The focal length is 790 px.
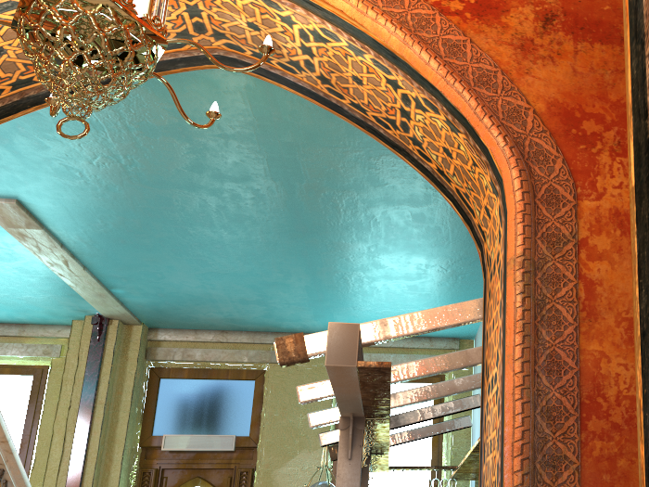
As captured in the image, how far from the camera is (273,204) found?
25.6 feet

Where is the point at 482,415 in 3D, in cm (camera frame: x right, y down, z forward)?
(92, 101, 461)

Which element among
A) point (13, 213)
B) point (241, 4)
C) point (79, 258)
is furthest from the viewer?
point (79, 258)

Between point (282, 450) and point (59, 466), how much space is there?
2.59 m

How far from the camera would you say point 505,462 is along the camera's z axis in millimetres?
3511

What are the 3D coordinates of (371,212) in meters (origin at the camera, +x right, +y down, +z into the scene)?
(0.43, -0.29, 7.77)

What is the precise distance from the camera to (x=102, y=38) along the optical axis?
3.18m

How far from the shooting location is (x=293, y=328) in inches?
459

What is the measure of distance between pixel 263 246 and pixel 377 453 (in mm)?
2469

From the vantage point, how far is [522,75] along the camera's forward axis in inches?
169

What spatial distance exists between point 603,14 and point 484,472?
2685mm

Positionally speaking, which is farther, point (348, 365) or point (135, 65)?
point (348, 365)

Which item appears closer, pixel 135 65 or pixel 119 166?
pixel 135 65

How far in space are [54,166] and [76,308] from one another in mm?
4171

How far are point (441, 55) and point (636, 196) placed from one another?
2.77 meters

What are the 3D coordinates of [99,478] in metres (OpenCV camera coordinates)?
(-2.68, 2.99, 11.03)

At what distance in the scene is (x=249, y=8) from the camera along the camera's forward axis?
16.4 ft

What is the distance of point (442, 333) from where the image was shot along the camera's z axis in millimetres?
11450

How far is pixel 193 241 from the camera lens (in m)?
8.85

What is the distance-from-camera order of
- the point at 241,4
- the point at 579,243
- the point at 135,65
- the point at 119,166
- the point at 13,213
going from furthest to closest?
the point at 13,213
the point at 119,166
the point at 241,4
the point at 579,243
the point at 135,65

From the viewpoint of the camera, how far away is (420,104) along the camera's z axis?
4.64 meters

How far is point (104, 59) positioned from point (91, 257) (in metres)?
6.57

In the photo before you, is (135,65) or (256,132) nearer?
(135,65)
